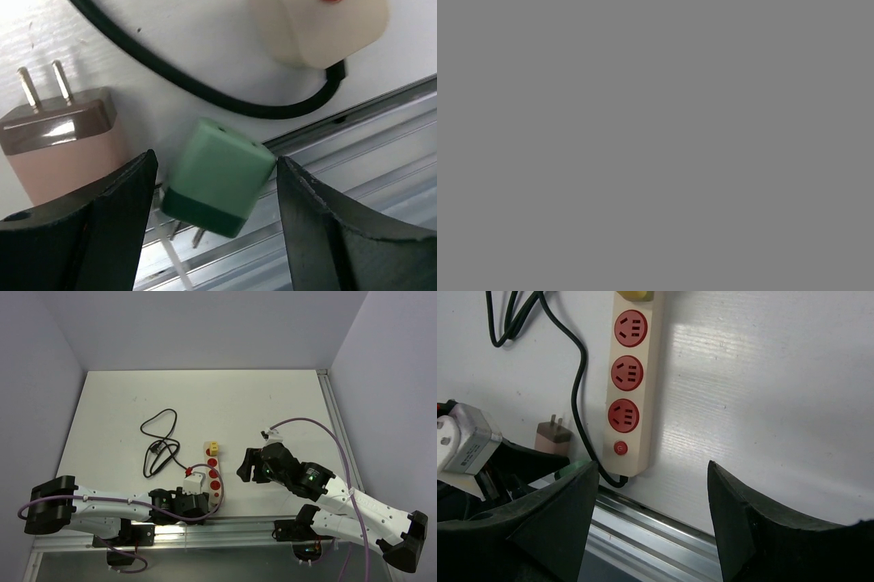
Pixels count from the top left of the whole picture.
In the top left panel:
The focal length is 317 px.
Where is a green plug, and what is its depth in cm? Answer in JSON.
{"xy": [217, 174], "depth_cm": 13.5}
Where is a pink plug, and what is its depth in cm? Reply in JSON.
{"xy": [55, 134], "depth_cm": 11.9}
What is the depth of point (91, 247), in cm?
8.1
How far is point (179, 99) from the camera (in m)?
0.15
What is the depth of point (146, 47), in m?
0.14
